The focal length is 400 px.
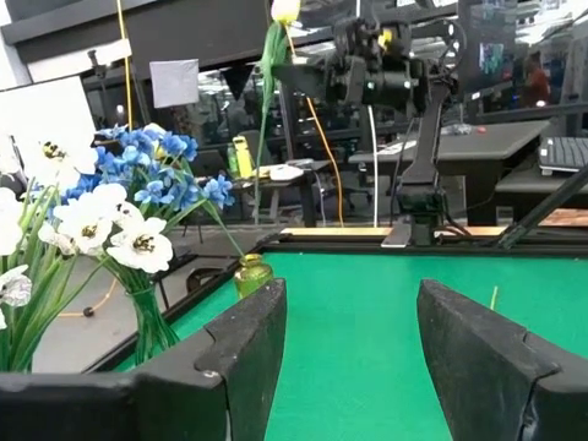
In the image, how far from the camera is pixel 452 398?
3.21 inches

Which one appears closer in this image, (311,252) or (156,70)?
(311,252)

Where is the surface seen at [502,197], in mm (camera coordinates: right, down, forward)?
(523, -57, 956)

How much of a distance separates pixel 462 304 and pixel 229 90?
3.76 metres

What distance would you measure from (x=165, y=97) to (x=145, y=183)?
3402 mm

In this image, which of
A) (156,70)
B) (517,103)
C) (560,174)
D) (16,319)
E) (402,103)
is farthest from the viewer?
(156,70)

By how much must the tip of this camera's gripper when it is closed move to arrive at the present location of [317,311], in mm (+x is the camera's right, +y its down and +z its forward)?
(22, 128, 531)

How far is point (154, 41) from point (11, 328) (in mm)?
3882

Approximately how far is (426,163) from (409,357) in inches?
15.43

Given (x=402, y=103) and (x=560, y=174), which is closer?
(x=402, y=103)

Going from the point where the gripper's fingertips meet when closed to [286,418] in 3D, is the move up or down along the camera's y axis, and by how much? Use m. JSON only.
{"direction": "down", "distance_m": 0.197}

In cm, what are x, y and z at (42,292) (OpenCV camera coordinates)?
(-15.0, 4.3, 24.4)

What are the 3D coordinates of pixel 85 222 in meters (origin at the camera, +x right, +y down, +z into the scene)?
(-0.109, 0.001, 0.213)

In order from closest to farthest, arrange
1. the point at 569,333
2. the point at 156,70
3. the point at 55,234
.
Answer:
1. the point at 55,234
2. the point at 569,333
3. the point at 156,70

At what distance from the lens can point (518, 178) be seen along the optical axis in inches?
38.15

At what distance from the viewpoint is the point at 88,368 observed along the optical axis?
0.56 m

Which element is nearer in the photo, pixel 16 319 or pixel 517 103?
pixel 16 319

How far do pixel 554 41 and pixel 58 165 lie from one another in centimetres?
364.4

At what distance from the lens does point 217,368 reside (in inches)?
2.33

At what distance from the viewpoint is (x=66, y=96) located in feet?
12.03

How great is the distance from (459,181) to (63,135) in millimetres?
955

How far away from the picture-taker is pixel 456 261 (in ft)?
2.38

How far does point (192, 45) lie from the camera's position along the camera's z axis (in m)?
3.53

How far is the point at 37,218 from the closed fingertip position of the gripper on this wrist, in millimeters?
198

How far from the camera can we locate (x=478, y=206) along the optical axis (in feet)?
3.27

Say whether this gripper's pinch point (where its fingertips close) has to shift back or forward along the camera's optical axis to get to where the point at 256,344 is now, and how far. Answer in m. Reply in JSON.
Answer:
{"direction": "back", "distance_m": 0.038}

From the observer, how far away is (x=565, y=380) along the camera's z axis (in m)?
0.05
